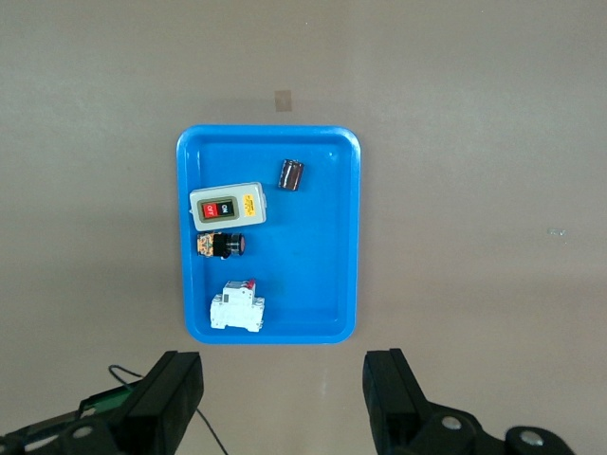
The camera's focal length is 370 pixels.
The straight-line distance between the gripper tips and the red lever located at (251, 284) is 41 centimeters.
The fingertips would draw level with the small dark cylinder located at (292, 174) after a forward move of 38 centimeters.
